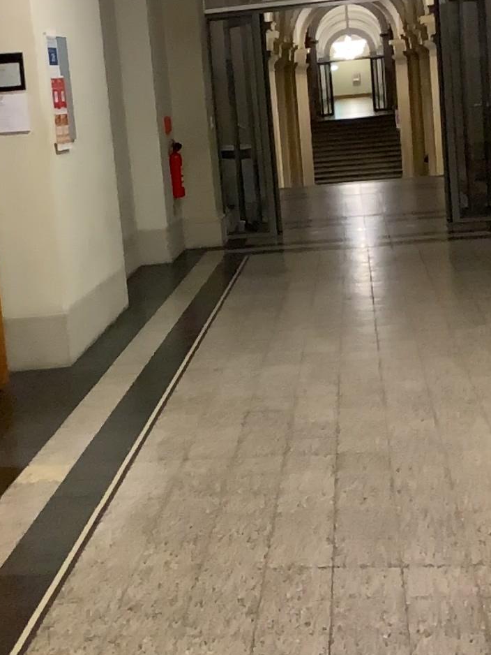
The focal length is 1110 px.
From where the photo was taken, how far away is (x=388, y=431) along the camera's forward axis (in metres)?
4.54

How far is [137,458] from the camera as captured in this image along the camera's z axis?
14.7ft

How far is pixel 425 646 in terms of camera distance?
2896mm

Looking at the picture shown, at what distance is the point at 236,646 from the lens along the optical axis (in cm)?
297

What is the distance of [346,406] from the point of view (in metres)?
4.93

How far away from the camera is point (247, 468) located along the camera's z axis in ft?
14.0
